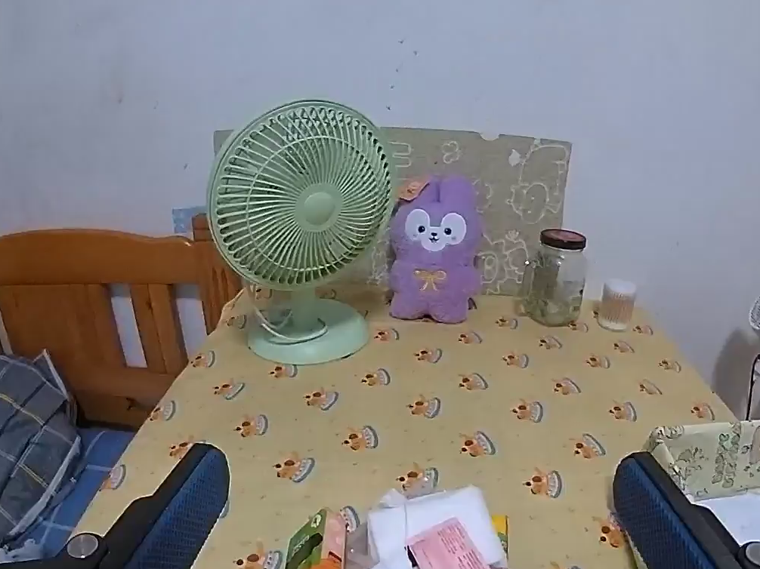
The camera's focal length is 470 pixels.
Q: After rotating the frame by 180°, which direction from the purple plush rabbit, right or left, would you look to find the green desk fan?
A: right
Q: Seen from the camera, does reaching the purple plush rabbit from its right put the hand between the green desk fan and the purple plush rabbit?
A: no
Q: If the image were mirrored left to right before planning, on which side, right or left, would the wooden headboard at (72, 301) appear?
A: right
